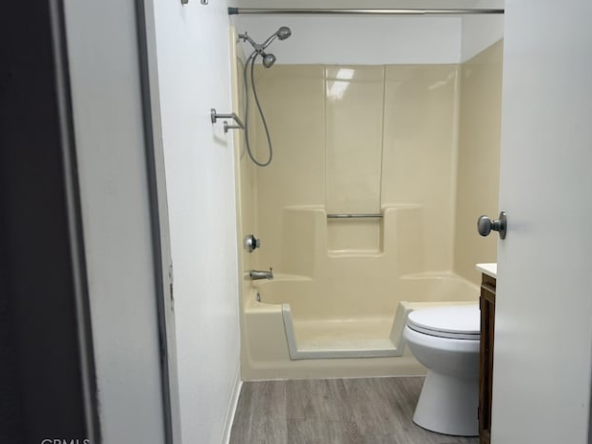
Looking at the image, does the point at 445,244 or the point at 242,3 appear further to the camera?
the point at 445,244

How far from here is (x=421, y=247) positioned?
2975 mm

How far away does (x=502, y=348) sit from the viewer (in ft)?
3.89

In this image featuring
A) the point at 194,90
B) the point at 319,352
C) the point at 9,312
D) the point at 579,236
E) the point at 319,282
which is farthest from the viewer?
the point at 319,282

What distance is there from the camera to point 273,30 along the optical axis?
2.80 m

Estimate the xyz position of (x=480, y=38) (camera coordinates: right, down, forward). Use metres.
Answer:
(1.11, -1.11, 2.57)

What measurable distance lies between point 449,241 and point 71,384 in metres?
2.95

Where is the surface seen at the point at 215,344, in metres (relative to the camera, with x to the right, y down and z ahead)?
(-0.28, 0.42, 1.46)

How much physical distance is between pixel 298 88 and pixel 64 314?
2.74 metres

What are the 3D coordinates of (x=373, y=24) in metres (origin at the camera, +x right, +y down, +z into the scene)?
(0.52, -1.32, 2.85)

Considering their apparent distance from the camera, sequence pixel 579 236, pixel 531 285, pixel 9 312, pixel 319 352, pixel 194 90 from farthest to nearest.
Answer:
pixel 319 352, pixel 194 90, pixel 531 285, pixel 579 236, pixel 9 312

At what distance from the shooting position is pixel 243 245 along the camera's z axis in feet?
7.39

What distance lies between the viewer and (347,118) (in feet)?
9.60

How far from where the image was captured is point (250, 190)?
9.28 ft

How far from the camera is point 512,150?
1.11 m

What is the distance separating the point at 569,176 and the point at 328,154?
2163mm

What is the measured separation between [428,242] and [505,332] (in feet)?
6.12

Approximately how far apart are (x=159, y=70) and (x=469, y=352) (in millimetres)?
1446

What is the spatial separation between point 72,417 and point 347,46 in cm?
292

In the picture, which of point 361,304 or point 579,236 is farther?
point 361,304

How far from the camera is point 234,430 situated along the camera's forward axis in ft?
5.83

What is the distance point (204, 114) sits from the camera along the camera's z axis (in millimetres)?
1330

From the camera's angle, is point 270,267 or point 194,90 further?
point 270,267
